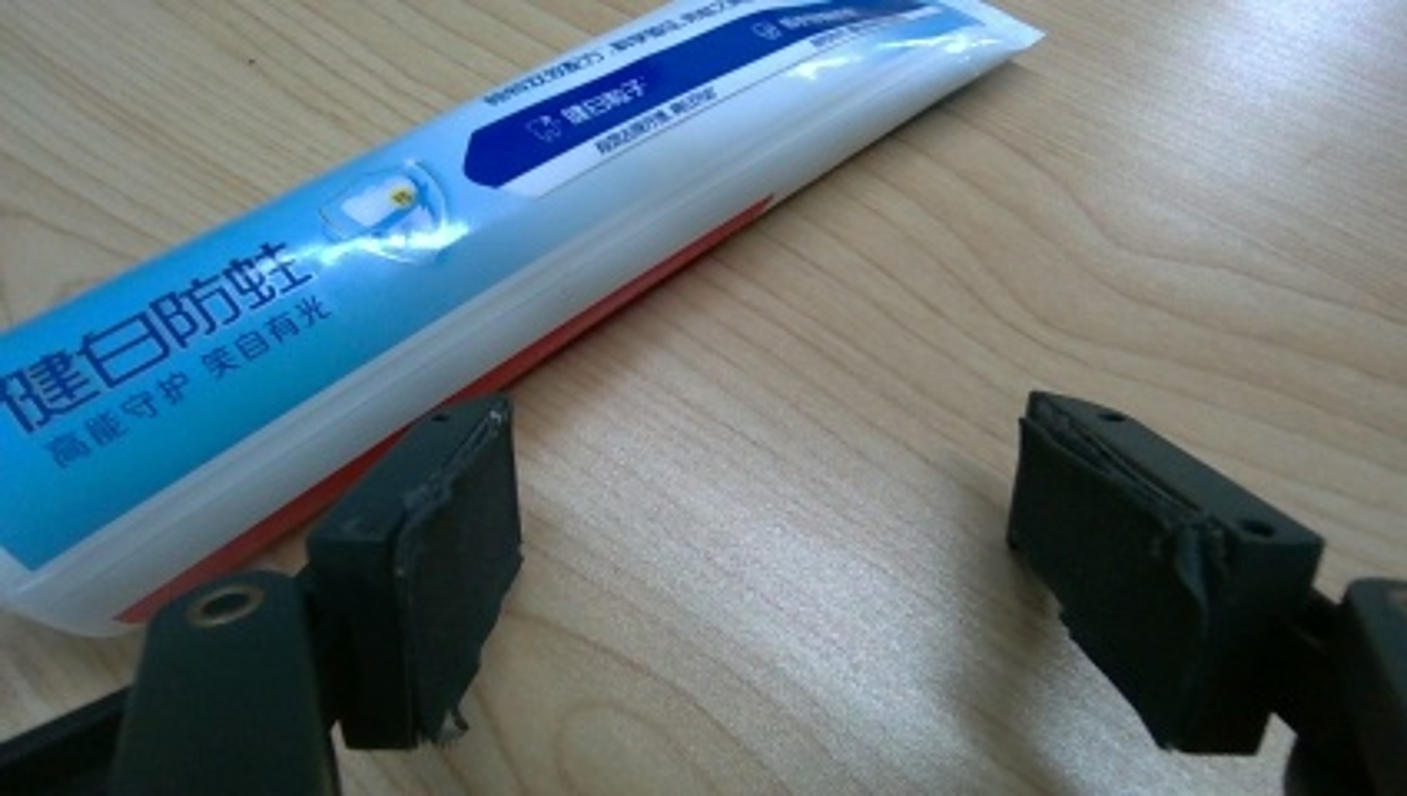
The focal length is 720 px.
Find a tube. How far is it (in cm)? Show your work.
Position in the image: (413, 250)
Edges: (411, 132), (543, 355)
Span in the image = √((543 - 411)² + (355 - 132)²) = 259 px
Real span ≈ 3.6 cm
Depth = focal length · real span / span in the image = 720 · 3.6 / 259 = 10.0 cm
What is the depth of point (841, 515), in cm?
10.8
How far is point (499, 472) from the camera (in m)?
0.083
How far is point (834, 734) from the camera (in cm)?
9.3
